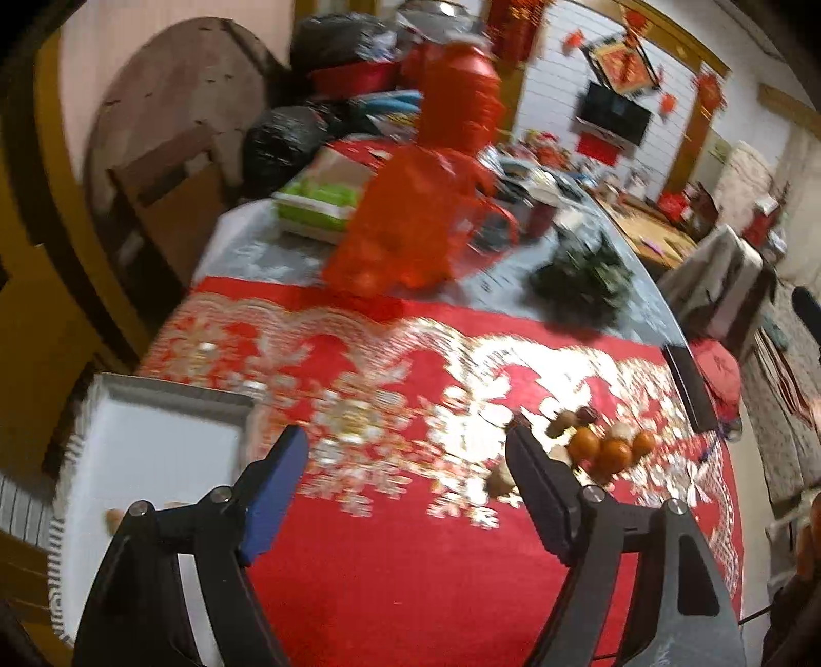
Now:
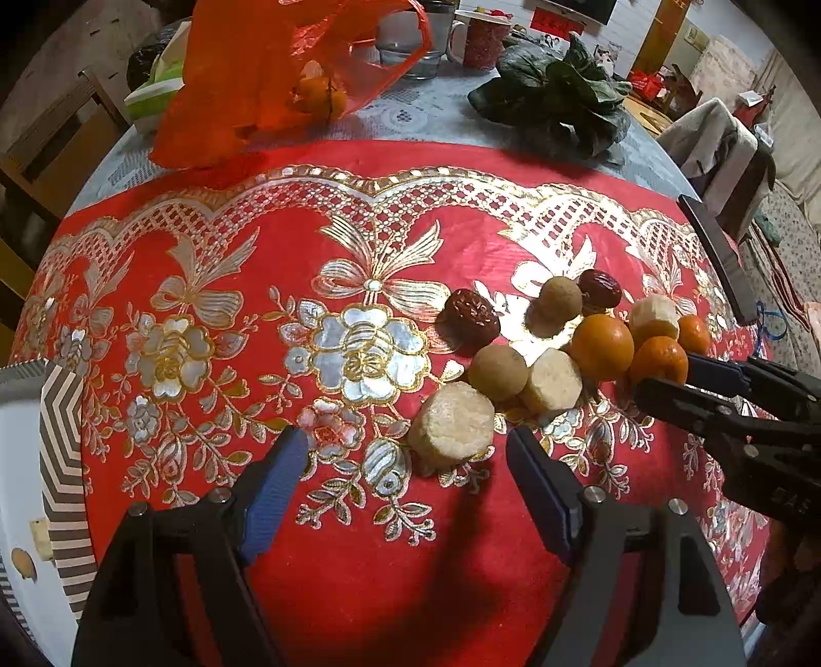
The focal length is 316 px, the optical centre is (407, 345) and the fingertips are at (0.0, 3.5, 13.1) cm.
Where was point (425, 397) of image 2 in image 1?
[498, 461]
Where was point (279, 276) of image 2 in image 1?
[424, 390]
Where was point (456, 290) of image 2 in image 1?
[514, 412]
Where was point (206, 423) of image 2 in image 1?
[379, 460]
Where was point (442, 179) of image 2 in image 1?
[508, 343]
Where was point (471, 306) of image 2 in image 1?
[520, 420]
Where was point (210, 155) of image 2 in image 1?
[365, 290]
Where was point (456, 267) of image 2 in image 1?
[514, 399]
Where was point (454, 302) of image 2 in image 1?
[513, 418]
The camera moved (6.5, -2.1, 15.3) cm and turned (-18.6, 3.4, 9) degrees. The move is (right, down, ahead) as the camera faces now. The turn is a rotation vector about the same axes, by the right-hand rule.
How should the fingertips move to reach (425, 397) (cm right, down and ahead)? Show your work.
Match in image 1: (498, 461)
Lens distortion: too large to triangulate
Estimated depth ~ 13.7 cm
Right of the camera = (x - centre x) * depth / focal length = (425 - 407) * 13.7 / 316 = 0.8 cm
Down from the camera = (y - centre y) * depth / focal length = (397 - 345) * 13.7 / 316 = 2.3 cm
Offset = (right, down, depth) - fingertips = (0.8, 2.3, 13.7) - (0.0, 3.5, 13.1) = (0.8, -1.2, 0.6) cm
Would closing now pinch that exact spot? maybe
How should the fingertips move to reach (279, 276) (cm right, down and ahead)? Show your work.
Match in image 1: (424, 390)
Lens distortion: too large to triangulate
Estimated depth ~ 15.4 cm
Right of the camera ~ -6.7 cm
Down from the camera ~ -3.6 cm
Offset = (right, down, depth) - fingertips = (-6.7, -3.6, 15.4) - (0.0, 3.5, 13.1) = (-6.7, -7.1, 2.3) cm
Would closing now pinch that exact spot? no
